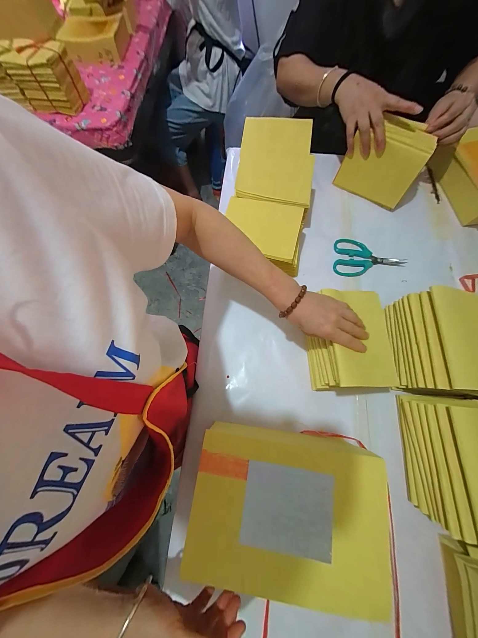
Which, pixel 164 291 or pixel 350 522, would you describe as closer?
pixel 350 522

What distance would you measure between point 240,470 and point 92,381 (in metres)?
0.23

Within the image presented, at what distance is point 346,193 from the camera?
583mm

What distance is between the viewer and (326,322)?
328 mm

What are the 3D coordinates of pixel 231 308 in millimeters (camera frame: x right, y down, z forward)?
(-17, -23, 479)

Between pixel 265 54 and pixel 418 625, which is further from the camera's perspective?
pixel 265 54

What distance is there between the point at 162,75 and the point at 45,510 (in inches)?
65.15

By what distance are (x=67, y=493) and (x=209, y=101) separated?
5.051ft

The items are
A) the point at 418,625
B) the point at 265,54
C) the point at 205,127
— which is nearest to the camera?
the point at 418,625

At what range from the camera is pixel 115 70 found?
2.948 feet

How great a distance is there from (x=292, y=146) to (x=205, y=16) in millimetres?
937

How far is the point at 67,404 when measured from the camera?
15.7 centimetres

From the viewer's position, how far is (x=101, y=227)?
18.3 cm

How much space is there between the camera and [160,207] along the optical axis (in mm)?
247

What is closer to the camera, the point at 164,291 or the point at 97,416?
the point at 97,416

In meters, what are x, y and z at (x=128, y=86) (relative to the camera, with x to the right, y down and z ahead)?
(-0.424, -0.892, 0.870)

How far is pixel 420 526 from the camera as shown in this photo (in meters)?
0.37

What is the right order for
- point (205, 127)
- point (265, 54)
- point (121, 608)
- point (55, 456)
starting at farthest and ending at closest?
1. point (205, 127)
2. point (265, 54)
3. point (121, 608)
4. point (55, 456)

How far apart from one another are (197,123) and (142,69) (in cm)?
34.0

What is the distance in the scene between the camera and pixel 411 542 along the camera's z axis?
1.197ft

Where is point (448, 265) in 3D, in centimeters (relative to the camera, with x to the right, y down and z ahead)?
(47.5, -12.1, 51.2)

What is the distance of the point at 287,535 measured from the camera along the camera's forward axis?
0.27m

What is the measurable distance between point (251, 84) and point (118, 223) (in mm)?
1213
